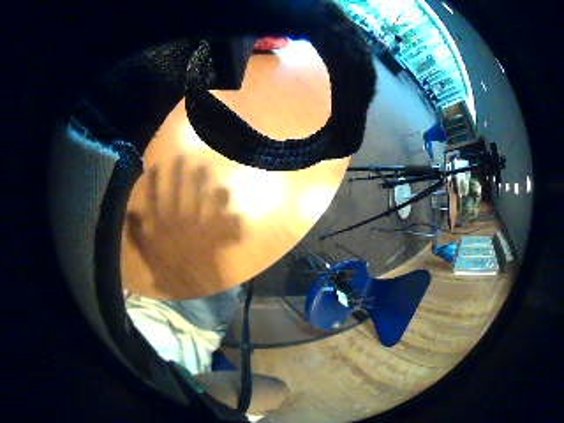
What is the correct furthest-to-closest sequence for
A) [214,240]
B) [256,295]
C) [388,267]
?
[388,267], [256,295], [214,240]

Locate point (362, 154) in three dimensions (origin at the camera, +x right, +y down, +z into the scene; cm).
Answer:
(84.5, -55.2, 130.3)

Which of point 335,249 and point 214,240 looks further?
point 335,249

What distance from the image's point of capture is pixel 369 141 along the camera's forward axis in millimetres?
1335

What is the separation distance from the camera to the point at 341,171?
10.23 inches

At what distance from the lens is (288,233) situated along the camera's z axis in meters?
0.222

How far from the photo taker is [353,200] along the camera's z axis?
1.272m

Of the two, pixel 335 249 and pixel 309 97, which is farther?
pixel 335 249

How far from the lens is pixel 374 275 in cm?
144.9

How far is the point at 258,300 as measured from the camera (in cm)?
98.0

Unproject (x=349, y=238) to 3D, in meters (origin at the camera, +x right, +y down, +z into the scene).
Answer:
(0.667, 0.370, 1.291)

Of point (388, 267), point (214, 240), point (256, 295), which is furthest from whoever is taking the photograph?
point (388, 267)

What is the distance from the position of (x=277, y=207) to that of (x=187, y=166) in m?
0.156

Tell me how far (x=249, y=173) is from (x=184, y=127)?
0.459 feet

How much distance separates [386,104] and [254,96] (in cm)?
244.9

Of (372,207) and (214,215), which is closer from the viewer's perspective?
(214,215)

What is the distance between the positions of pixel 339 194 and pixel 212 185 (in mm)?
1226

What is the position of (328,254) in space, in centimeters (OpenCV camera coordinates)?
(41.9, 50.5, 123.1)

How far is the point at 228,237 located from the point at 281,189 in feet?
0.368

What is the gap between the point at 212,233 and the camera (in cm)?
18.2

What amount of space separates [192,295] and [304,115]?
0.389 meters

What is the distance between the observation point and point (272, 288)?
1009 mm

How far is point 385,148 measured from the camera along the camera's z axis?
1431 mm
